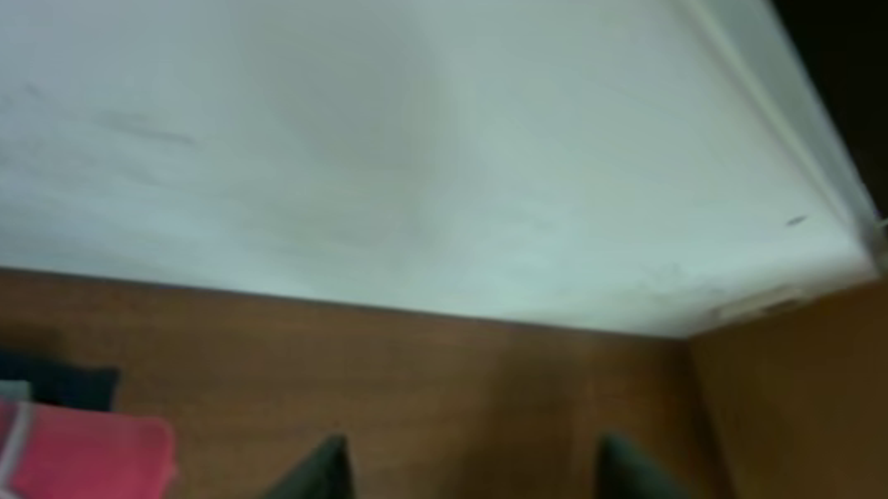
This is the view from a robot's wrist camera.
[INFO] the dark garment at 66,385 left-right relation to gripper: Left
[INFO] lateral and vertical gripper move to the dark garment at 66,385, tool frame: Left 22.4 cm; down 11.2 cm
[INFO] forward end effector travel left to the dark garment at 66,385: 16.2 cm
